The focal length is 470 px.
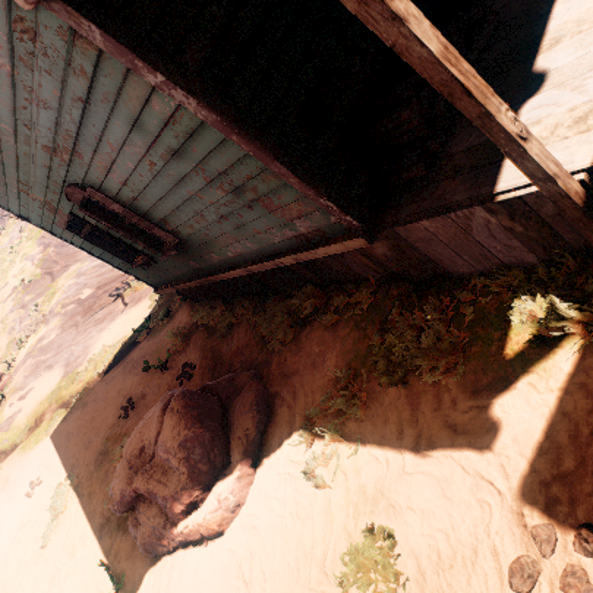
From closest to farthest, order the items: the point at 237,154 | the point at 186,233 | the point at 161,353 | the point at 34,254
the point at 237,154 < the point at 186,233 < the point at 161,353 < the point at 34,254

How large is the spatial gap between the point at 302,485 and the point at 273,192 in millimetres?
3051

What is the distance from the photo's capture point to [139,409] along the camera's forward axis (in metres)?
10.4

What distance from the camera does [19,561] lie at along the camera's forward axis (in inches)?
387

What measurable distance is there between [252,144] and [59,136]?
276cm

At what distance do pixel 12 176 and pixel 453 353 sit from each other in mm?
7096

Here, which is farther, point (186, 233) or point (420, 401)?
point (186, 233)

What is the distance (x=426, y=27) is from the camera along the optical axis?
2.15 m

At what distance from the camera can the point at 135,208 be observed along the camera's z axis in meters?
6.42

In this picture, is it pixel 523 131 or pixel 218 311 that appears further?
pixel 218 311

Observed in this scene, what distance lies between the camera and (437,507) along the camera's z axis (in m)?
3.51

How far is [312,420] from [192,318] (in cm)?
640

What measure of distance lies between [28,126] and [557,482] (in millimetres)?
6046

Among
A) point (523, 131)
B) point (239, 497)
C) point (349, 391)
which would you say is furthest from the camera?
point (239, 497)

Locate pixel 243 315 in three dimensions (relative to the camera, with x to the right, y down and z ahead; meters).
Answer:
(-0.99, 0.35, 8.75)

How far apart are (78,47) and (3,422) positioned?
17009 mm

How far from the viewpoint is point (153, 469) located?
653 cm

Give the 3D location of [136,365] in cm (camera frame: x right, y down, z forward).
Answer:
(-424, 182, 1245)

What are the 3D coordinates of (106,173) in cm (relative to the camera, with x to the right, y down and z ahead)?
(-228, -148, 561)

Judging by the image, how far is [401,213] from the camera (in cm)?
401

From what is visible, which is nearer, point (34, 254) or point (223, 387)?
point (223, 387)

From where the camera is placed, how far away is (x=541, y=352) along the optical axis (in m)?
3.41

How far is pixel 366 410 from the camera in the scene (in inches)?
185
